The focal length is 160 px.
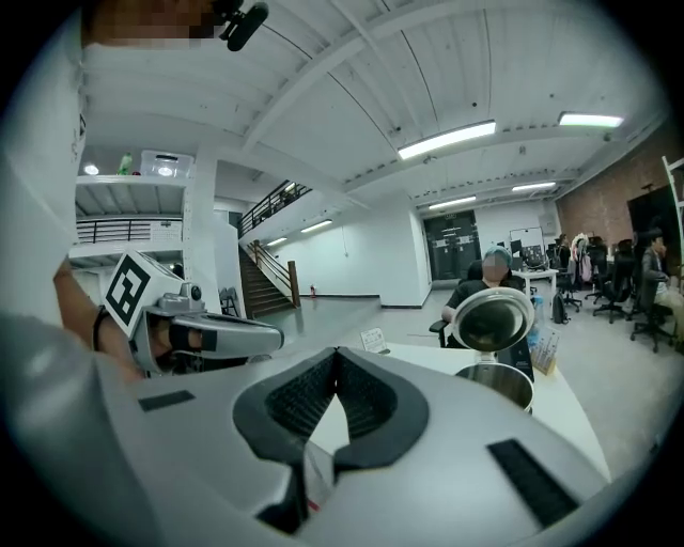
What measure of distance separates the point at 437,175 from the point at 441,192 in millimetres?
999

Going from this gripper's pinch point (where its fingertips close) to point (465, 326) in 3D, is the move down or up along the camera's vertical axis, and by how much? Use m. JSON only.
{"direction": "down", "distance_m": 0.034}

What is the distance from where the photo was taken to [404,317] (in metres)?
3.250

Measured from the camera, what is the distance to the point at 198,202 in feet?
3.553

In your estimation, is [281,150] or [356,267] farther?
[356,267]

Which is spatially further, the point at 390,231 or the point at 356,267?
the point at 356,267

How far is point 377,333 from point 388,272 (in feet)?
11.298

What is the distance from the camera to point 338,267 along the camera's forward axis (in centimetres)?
491.9

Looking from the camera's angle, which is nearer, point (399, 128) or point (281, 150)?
point (399, 128)

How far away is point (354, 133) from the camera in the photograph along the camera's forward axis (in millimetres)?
1730

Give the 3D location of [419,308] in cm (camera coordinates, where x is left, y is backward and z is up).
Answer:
(-193.4, -361.1, -91.6)

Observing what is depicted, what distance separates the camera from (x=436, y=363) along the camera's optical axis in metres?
0.530

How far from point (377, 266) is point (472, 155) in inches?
126.60

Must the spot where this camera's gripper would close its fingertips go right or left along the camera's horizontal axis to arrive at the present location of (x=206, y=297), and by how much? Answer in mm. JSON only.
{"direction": "left", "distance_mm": 1102}

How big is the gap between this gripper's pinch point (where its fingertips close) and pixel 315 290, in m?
5.560

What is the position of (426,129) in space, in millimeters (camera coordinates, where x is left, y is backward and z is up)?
(-1174, -1593, 1890)

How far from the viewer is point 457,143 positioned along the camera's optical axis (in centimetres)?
173.1

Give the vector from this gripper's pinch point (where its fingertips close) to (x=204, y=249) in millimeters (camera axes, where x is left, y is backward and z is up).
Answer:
(1143, -1031, 232)

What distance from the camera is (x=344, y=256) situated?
4753 millimetres

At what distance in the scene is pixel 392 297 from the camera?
3.990 metres

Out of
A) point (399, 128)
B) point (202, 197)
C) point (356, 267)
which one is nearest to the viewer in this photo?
point (202, 197)

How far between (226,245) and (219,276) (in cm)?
66.7

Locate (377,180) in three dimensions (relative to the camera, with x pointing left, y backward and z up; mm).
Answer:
(-695, -2661, 1641)

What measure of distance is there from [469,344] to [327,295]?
16.876 ft

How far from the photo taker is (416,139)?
181.4cm

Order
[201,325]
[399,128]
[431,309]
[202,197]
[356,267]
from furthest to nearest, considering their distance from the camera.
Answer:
1. [356,267]
2. [431,309]
3. [399,128]
4. [202,197]
5. [201,325]

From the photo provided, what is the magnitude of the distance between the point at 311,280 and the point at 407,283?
10.737 feet
